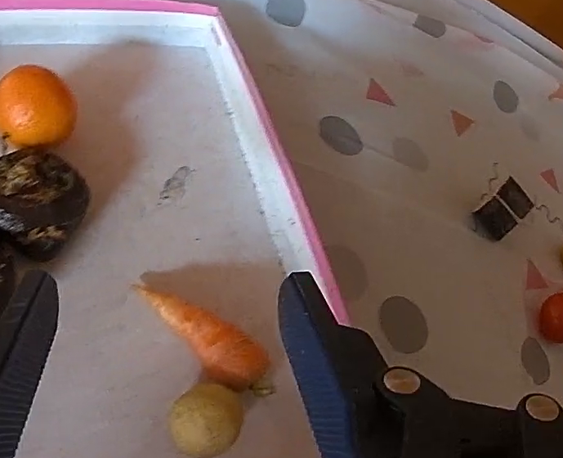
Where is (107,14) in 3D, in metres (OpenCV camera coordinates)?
(-0.097, -0.123, 0.257)

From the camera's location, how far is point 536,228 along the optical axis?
343 mm

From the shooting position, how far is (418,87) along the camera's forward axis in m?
0.37

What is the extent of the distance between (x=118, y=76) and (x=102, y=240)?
0.11 m

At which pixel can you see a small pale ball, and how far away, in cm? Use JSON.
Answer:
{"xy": [205, 419], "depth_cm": 16.0}

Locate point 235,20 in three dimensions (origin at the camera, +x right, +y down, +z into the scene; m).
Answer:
(-0.028, -0.144, 0.327)

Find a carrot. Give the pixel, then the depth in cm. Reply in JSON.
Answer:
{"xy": [211, 335], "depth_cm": 18.3}

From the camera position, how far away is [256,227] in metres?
0.24

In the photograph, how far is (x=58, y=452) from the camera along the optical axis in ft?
0.50

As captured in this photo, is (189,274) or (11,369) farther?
(189,274)

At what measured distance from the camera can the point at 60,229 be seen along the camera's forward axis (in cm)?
18.0

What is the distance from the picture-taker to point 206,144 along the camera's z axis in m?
0.25

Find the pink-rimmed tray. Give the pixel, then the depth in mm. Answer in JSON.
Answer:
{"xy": [256, 102], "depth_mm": 245}

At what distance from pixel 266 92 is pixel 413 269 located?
0.443 ft

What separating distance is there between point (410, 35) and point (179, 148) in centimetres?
24.2

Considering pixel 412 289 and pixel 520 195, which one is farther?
pixel 520 195

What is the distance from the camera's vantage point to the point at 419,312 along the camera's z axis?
0.829ft

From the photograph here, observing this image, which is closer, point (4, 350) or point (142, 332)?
point (4, 350)

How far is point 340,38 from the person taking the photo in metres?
0.36

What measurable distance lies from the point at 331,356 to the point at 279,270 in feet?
0.45
